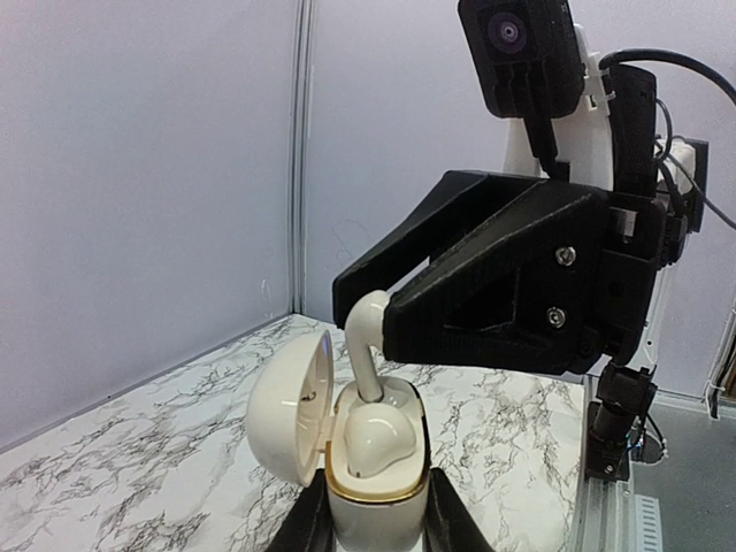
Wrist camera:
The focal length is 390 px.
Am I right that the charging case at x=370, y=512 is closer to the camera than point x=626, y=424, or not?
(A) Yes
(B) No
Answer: A
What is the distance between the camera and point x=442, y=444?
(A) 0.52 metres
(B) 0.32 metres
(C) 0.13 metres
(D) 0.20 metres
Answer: A
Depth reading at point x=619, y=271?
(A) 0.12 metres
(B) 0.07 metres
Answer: A
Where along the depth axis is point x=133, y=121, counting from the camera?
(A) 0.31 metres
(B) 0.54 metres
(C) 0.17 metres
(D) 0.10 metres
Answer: B
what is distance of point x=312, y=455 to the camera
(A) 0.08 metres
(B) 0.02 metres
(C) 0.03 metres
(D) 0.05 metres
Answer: A
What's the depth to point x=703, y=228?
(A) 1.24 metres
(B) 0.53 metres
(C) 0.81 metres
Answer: B
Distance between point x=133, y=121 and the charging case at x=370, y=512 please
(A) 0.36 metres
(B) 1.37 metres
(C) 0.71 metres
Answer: C
